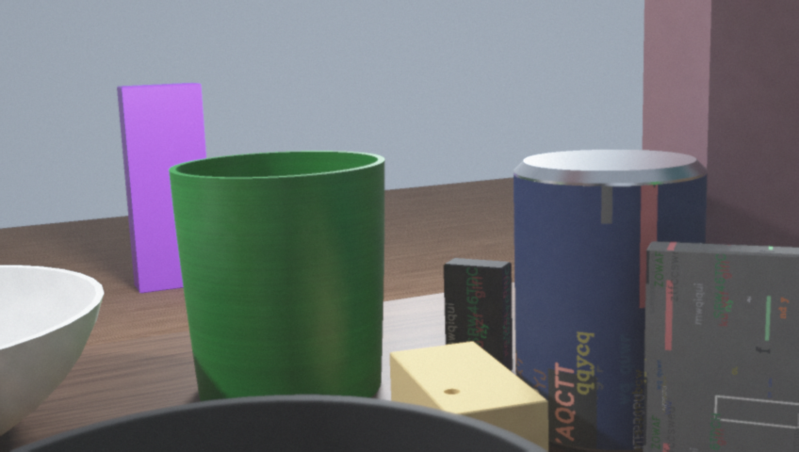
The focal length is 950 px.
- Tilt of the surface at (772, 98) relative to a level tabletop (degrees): 90
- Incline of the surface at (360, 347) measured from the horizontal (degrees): 86
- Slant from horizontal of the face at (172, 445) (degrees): 90
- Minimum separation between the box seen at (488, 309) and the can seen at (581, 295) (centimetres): 3
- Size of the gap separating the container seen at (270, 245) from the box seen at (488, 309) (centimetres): 3
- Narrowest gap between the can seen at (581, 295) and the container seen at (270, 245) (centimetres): 6
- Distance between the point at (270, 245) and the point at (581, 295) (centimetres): 13
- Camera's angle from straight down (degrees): 79
